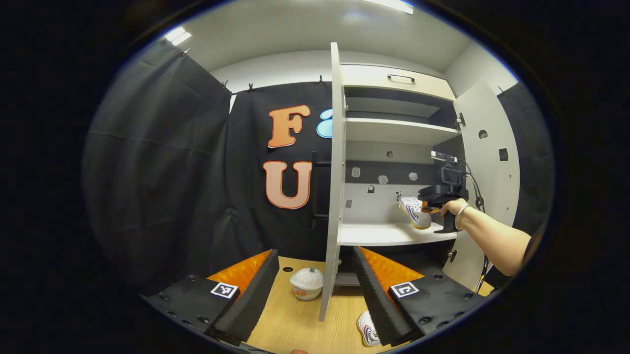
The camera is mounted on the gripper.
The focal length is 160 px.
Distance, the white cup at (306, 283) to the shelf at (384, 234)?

14.1 inches

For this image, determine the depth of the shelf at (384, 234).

20.5 inches

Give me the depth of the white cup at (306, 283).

17.9 inches

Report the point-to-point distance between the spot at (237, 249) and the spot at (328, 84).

52.9 inches

